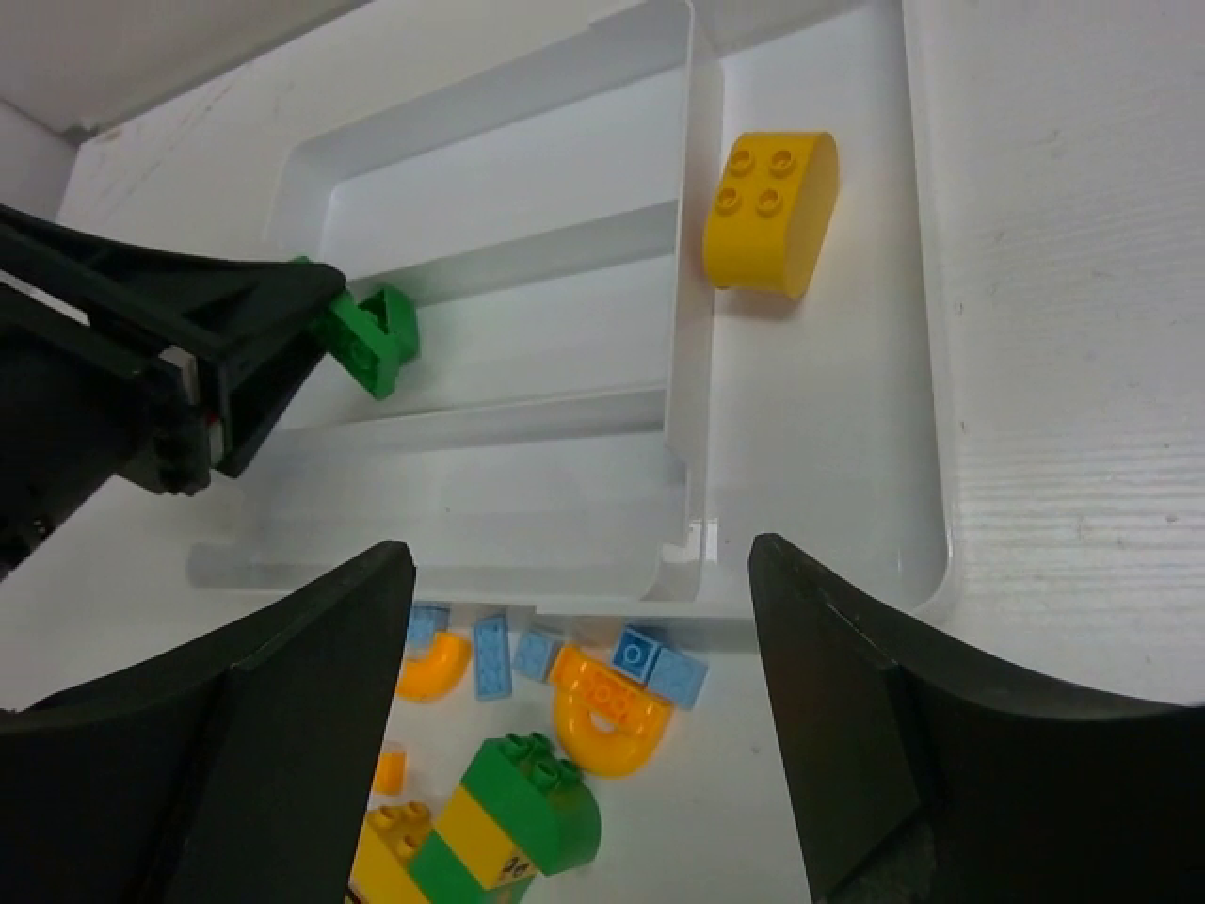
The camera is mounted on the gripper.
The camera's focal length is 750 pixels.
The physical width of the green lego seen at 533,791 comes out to 3.4 cm.
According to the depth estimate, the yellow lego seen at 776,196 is 26.2 cm from the camera.
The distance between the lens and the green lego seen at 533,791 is 25.3 cm.
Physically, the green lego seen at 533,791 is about 5.6 cm in length.
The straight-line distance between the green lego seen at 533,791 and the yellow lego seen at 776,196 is 22.3 cm.
